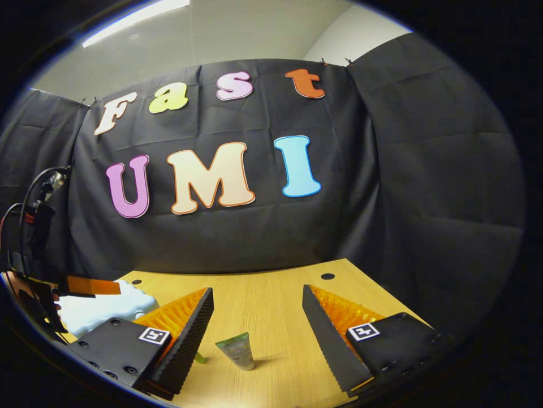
Guess how far the spot at (x=258, y=124) is from the lens. Use millimetres. A rough figure will do.
Answer:
around 751 millimetres
Guess how far the spot at (x=220, y=291) is from the lens. Use millimetres. A rough figure will do.
Answer:
around 606 millimetres
Guess how far the spot at (x=369, y=136) is from the lens. Use millimetres. A rough figure will do.
Answer:
around 778 millimetres
